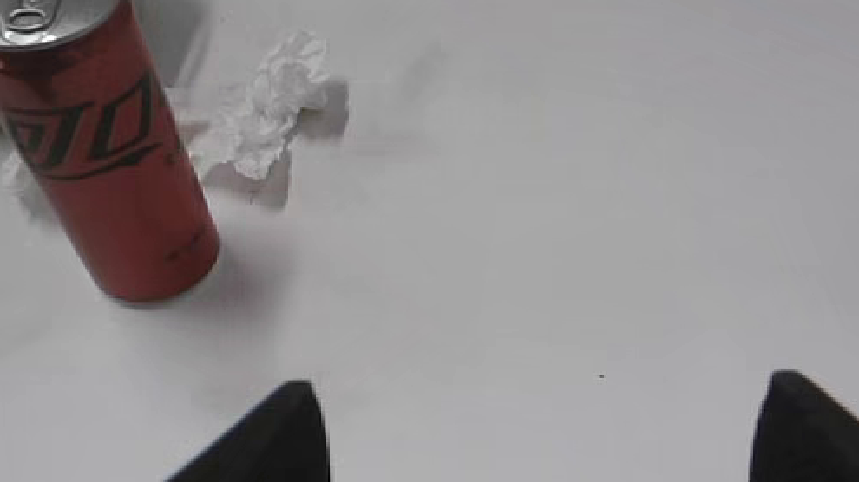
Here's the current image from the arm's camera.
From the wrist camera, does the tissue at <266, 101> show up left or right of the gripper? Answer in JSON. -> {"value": "left"}
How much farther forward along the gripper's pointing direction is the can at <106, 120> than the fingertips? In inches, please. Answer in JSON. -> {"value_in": 7.9}
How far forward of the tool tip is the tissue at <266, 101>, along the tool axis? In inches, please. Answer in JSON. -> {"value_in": 13.1}
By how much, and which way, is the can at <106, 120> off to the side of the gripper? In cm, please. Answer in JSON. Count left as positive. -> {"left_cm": 15.0}
